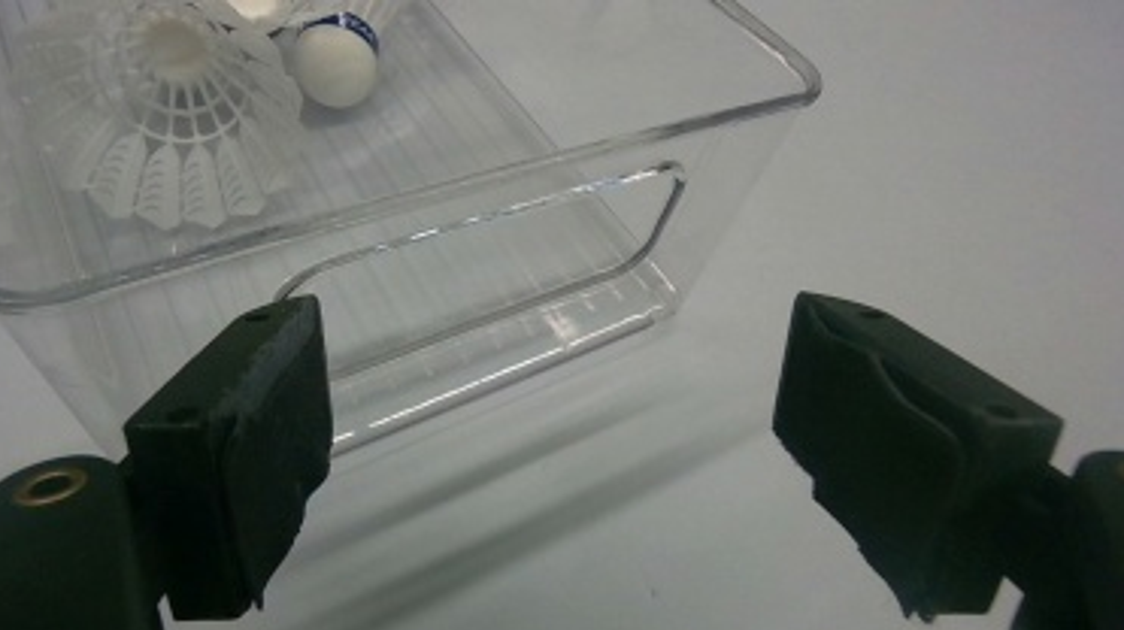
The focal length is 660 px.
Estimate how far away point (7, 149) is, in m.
0.194
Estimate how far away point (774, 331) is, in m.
0.202
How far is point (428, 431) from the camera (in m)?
0.165
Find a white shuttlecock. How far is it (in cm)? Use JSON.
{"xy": [159, 92], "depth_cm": 20.8}
